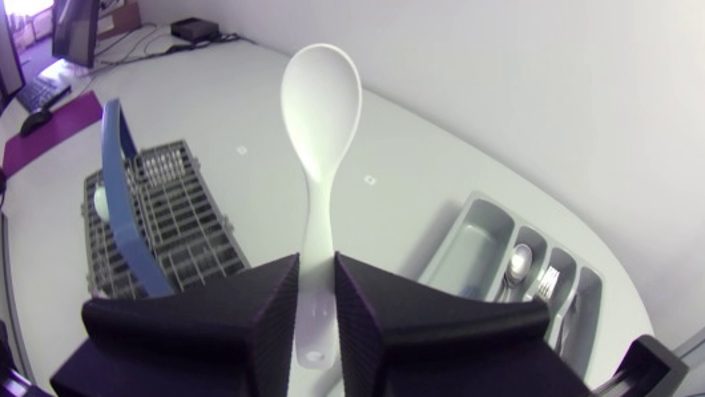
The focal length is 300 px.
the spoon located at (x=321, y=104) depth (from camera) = 10 centimeters.
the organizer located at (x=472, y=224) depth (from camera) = 46 centimeters.
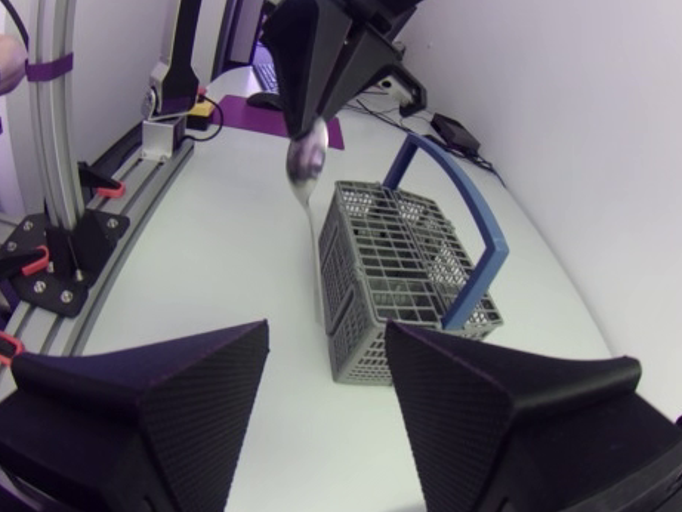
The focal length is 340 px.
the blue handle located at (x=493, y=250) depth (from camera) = 23 centimeters.
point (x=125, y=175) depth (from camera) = 42 centimeters.
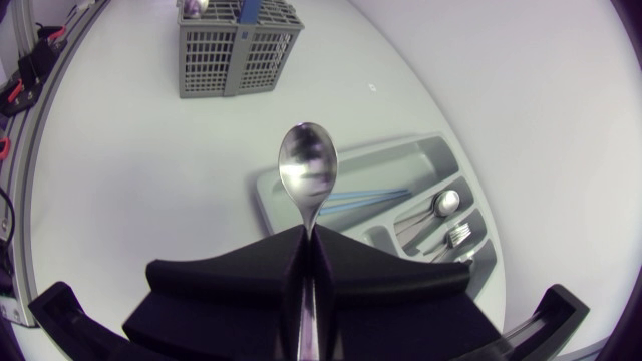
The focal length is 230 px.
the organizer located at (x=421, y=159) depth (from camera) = 40 centimeters.
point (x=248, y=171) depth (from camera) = 26 centimeters.
